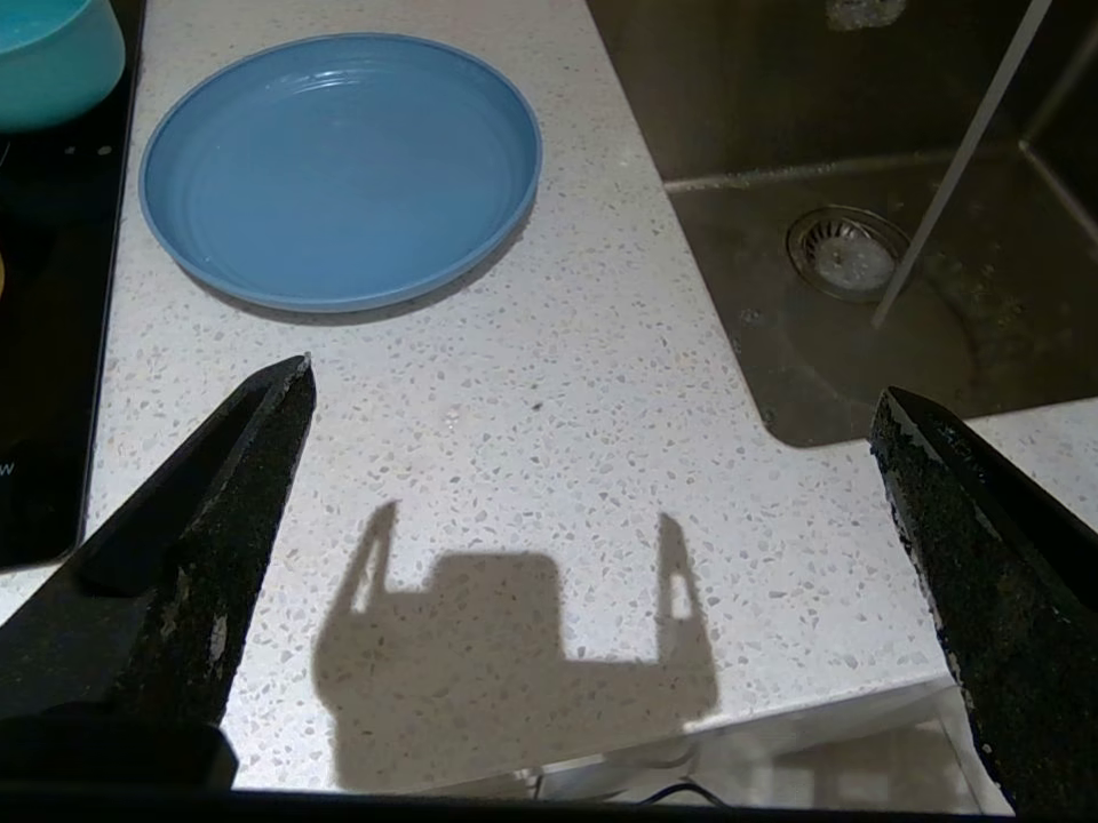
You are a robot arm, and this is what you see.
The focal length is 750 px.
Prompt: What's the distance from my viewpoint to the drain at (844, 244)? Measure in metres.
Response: 0.709 m.

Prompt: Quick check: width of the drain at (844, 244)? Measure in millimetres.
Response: 102 mm.

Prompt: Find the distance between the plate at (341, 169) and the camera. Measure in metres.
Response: 0.402 m.

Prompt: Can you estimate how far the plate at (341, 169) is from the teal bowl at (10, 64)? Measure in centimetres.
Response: 16.6 cm.

